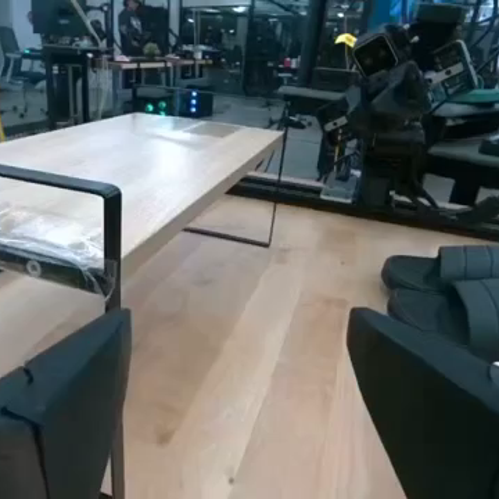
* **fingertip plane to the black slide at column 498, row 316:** 22.5 cm
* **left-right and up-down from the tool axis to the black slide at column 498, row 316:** Right by 22.7 cm and down by 11.5 cm
